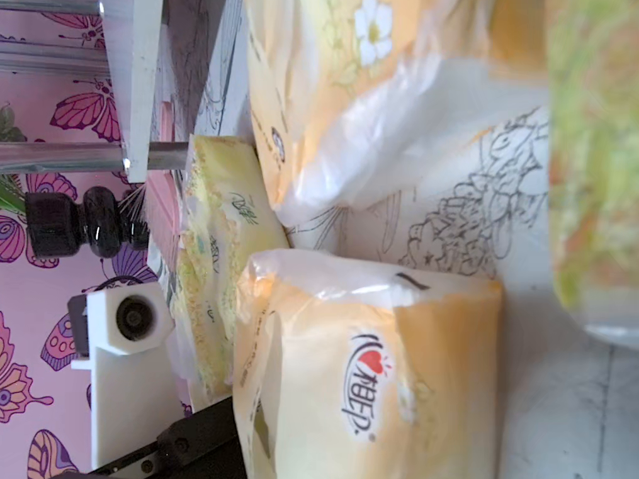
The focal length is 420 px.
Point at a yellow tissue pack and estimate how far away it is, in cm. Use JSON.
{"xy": [366, 344], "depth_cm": 10.6}
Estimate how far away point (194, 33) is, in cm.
37.7
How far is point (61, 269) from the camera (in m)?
0.72
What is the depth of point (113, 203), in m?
0.64
